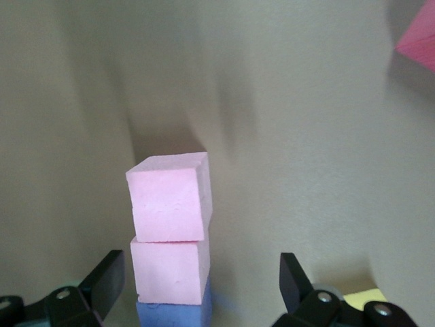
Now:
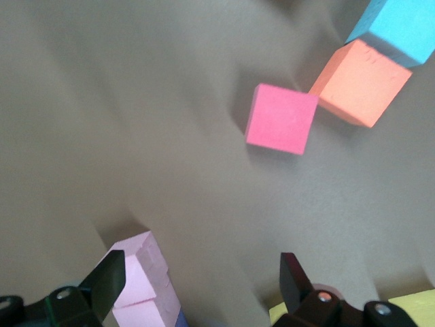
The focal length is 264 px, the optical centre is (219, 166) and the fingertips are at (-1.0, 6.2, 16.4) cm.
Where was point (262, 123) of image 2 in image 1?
out of view
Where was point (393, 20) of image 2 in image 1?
out of view
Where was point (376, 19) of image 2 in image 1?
out of view
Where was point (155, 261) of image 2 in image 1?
[207, 194]
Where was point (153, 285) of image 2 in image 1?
[203, 223]
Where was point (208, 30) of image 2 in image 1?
out of view
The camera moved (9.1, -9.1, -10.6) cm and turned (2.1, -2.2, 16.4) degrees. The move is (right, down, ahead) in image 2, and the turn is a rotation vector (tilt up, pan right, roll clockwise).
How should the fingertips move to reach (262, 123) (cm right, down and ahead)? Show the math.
In image 1: out of view, so can't triangulate
Depth ≈ 26.2 cm
Right of the camera = (x - centre x) * depth / focal length = (262 - 219) * 26.2 / 264 = 4.3 cm
Down from the camera = (y - centre y) * depth / focal length = (123 - 166) * 26.2 / 264 = -4.3 cm
From the fingertips = (right, down, depth) - fingertips = (4.3, -4.3, 26.2) - (-1.0, 6.2, 16.4) = (5.3, -10.5, 9.8) cm
Is that point where the fingertips would close? no
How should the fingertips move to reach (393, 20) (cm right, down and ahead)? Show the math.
In image 1: out of view, so can't triangulate
Depth ≈ 23.5 cm
Right of the camera ≈ 15.7 cm
Down from the camera ≈ -13.1 cm
From the fingertips = (right, down, depth) - fingertips = (15.7, -13.1, 23.5) - (-1.0, 6.2, 16.4) = (16.7, -19.3, 7.1) cm
Is that point where the fingertips would close? no
